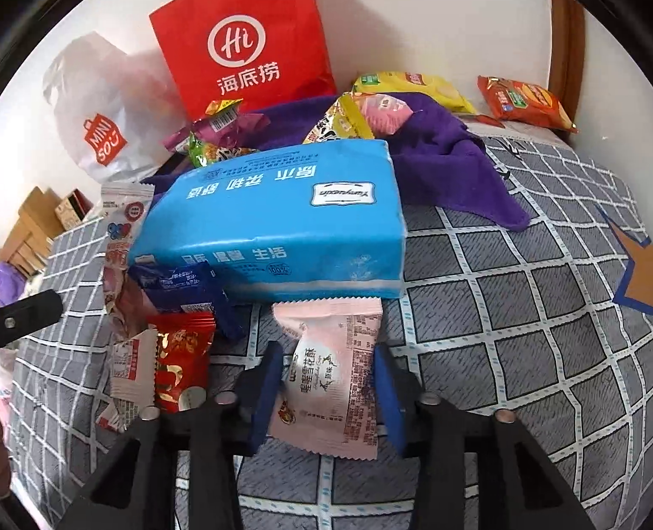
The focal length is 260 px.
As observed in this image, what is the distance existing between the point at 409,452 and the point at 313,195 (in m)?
0.105

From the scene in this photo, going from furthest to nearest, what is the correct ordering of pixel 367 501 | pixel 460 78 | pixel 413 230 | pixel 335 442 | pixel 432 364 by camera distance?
pixel 460 78 → pixel 413 230 → pixel 432 364 → pixel 335 442 → pixel 367 501

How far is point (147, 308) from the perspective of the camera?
0.465 ft

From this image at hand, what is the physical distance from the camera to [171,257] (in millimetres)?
117

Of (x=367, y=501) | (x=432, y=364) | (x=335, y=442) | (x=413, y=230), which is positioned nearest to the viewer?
(x=367, y=501)

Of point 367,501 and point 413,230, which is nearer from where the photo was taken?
point 367,501

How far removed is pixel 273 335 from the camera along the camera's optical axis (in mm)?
137

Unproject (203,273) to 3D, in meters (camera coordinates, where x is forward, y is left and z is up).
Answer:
(0.113, 0.057, -0.003)

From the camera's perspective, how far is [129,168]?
0.347 metres

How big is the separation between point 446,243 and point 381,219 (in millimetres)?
80

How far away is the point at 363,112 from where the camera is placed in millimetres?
215

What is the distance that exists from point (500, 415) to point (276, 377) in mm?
83

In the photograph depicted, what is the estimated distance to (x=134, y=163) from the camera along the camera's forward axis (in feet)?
1.119

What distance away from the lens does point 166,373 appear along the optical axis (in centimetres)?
10.7

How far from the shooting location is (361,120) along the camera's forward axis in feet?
0.606

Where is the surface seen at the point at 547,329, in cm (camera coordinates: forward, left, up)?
(10.6, -12.6, -3.4)

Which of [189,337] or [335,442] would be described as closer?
[335,442]

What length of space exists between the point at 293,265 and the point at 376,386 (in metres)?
0.063

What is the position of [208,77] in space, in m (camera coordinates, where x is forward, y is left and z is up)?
(0.283, 0.173, 0.279)

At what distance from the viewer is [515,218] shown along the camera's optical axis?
152mm

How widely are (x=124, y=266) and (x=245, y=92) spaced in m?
0.307

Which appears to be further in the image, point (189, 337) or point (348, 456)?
point (189, 337)

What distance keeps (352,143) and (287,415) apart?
144mm
